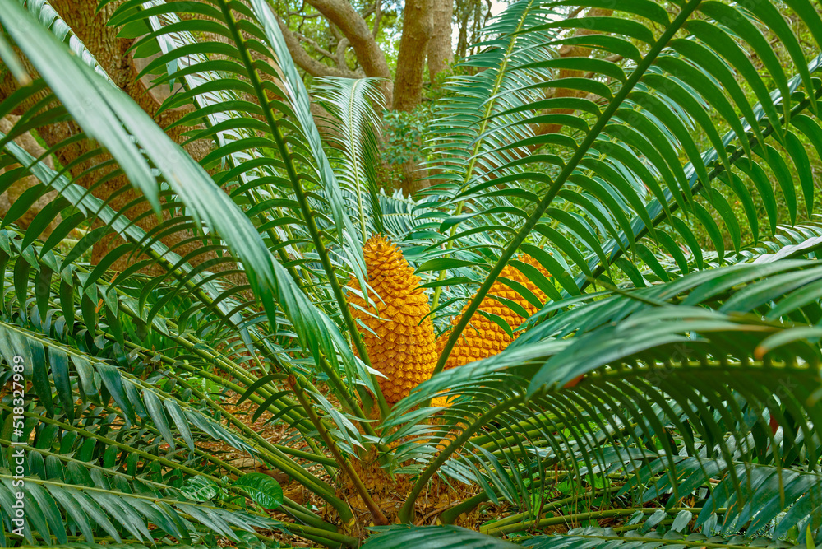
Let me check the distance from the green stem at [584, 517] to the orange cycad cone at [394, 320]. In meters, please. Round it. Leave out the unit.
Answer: 0.6
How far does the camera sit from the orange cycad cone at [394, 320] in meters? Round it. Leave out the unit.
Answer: 1.4
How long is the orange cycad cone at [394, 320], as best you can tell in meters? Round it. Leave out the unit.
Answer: 0.3
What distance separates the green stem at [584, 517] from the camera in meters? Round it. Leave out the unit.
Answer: 1.3
